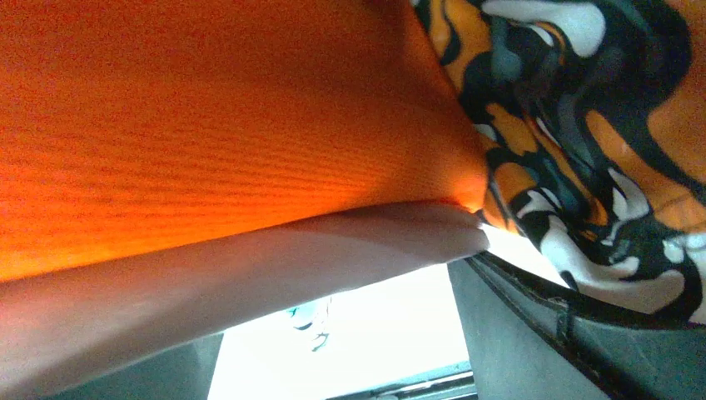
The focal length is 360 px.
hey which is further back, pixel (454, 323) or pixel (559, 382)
pixel (454, 323)
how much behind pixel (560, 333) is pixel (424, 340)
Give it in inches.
approx. 9.9 in
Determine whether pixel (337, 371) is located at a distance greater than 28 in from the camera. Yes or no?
no
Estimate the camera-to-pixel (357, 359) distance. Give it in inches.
approx. 13.5 in
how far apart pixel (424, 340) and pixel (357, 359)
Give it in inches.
approx. 2.7 in
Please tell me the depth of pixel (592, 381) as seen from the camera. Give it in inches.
approx. 2.5 in
